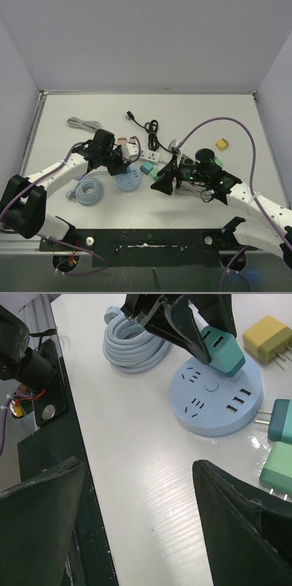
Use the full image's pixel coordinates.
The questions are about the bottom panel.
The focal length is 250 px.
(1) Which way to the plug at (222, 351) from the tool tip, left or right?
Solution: For alignment with the plug at (222, 351), the direction of travel is right.
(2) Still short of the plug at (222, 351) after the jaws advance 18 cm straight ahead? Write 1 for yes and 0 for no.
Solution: 0
